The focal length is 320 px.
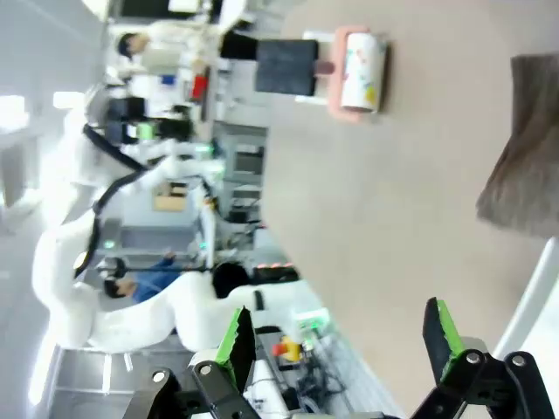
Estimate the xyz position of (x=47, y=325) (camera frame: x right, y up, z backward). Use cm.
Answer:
(-240.9, -112.7, -265.0)

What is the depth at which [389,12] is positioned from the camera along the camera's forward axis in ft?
1.19

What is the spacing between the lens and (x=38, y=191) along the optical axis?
2689 mm

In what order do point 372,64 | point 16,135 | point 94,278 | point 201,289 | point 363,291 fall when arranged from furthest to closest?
point 94,278
point 16,135
point 201,289
point 363,291
point 372,64

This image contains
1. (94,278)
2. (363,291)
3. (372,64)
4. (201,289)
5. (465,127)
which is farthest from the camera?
(94,278)

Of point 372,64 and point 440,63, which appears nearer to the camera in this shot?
point 440,63

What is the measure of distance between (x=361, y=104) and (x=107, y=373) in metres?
3.46

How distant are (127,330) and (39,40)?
3.24m

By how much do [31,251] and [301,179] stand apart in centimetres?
309.1

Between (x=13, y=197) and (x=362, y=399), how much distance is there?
2.96m

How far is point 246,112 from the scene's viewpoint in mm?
3418

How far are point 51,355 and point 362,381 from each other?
11.093ft

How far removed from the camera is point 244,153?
2163 millimetres

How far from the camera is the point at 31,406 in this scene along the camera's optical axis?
6.069 feet

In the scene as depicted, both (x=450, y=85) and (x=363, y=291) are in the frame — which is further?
(x=363, y=291)

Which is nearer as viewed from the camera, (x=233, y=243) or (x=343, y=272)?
(x=343, y=272)

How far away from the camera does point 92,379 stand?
8.557 feet

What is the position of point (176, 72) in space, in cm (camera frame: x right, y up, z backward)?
(-172.9, 259.3, -507.7)

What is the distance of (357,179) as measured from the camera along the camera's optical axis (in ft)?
1.51

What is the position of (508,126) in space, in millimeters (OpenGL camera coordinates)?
(211, 84, -223)

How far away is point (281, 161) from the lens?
0.75 meters

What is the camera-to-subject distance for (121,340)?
657 mm

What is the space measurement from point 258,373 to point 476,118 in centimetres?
106.9
